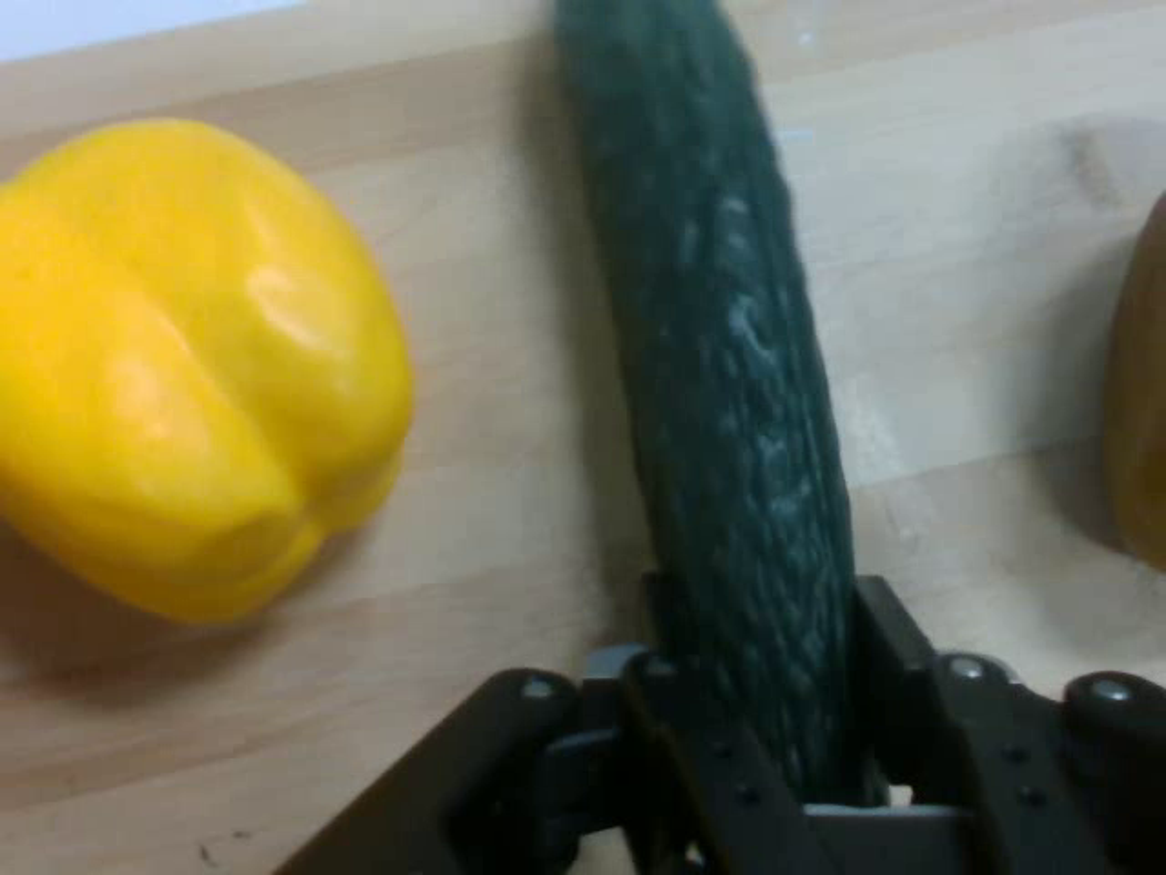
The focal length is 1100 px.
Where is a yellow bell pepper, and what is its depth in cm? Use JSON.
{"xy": [208, 396], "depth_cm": 16.4}
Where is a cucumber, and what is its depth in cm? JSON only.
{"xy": [738, 465], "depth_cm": 16.5}
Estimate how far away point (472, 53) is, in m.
0.251
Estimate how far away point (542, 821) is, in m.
0.128
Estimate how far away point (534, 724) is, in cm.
12.3
